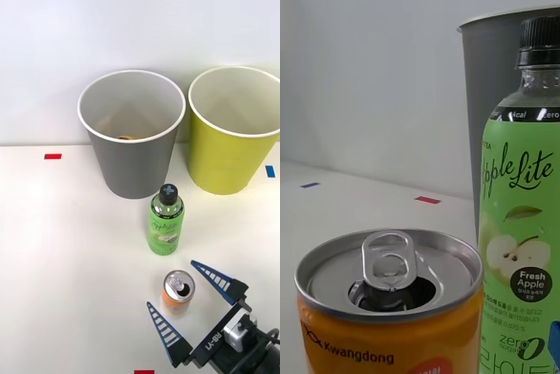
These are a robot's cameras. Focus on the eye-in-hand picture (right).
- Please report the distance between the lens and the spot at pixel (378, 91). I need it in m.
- approx. 0.693 m
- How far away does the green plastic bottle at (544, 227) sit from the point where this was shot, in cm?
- approx. 18.6 cm
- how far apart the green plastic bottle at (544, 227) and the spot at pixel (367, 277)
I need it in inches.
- approx. 4.6 in
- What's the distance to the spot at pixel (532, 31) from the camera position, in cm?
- approx. 18.4 cm
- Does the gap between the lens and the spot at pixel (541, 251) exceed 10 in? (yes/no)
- no
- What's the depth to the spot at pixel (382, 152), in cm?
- approx. 72.1 cm
